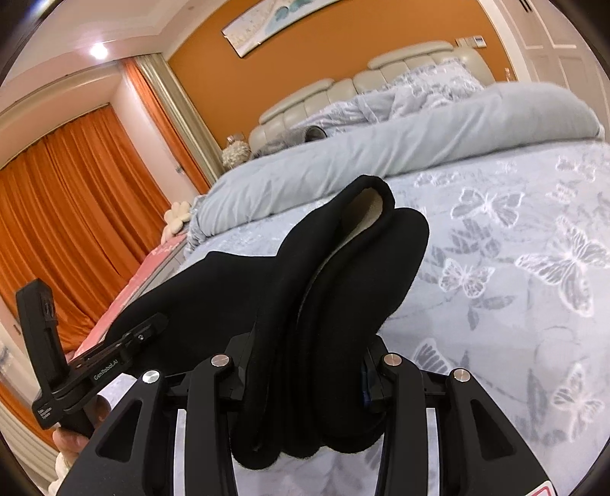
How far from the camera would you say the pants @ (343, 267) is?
Approx. 95 mm.
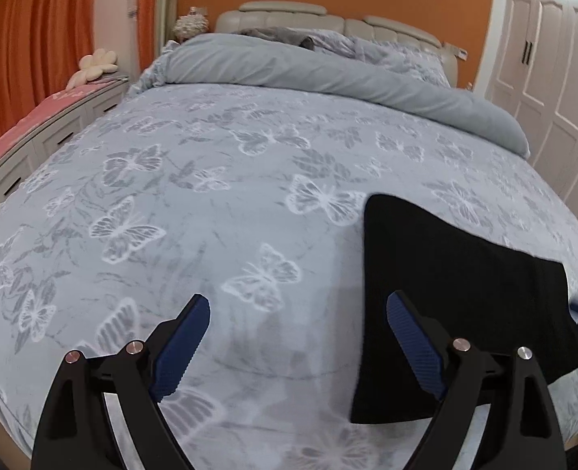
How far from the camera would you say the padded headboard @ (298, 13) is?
Approx. 1244 mm.
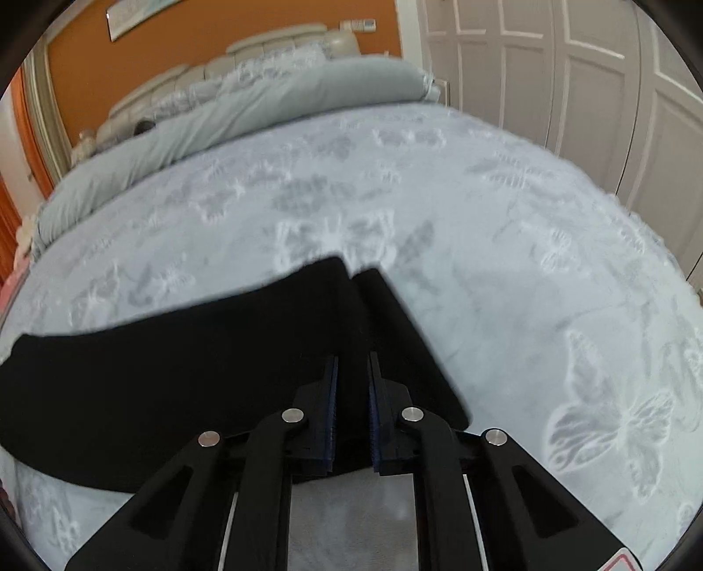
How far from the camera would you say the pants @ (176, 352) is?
Approx. 162 mm.
